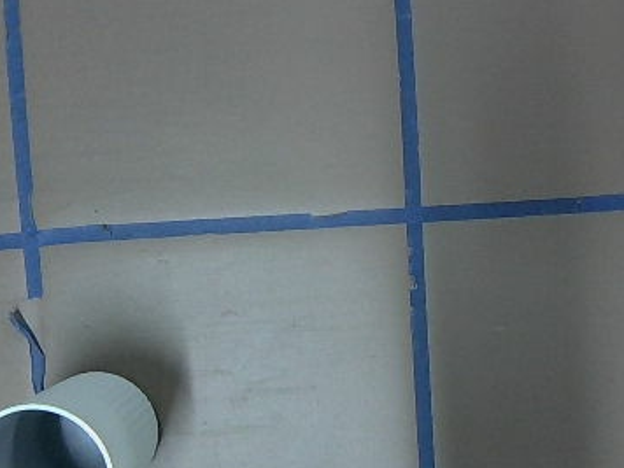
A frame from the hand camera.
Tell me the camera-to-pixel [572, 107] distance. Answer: ~486 millimeters
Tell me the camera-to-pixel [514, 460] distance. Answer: ~500 millimeters
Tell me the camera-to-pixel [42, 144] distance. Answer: ~514 millimeters
